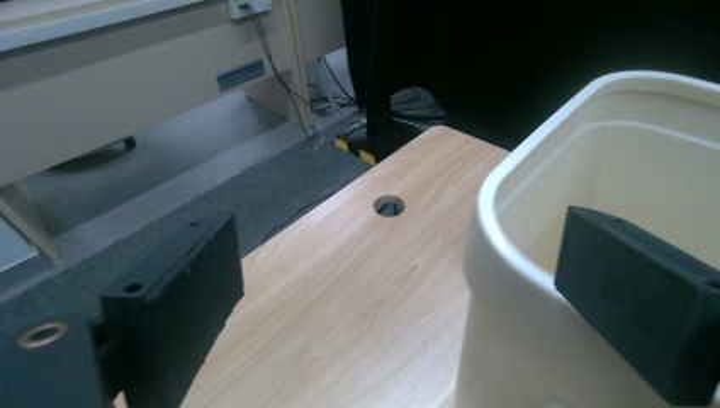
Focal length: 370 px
what depth is point x=435, y=194 at
I need it in inches.
23.2 inches

How much is the distance from point x=500, y=191 to point x=601, y=107 (inches)?
5.1 inches

how far away is point x=243, y=104 from the camera in this shot
I need it in inches.
79.8 inches

How far into the scene is point x=601, y=107, counting from the camera (inches)?
8.9 inches

Checking: how far is point x=578, y=294 from my camera right now (inches)?
3.4 inches

How far does point x=500, y=191 lie from the point of view of this shot (inches)?
6.0 inches

ok so point x=418, y=128 and point x=379, y=34, which one is further away from the camera in this shot
point x=418, y=128

Can you measure point x=379, y=34 to point x=435, y=194 (inches)?
40.6 inches

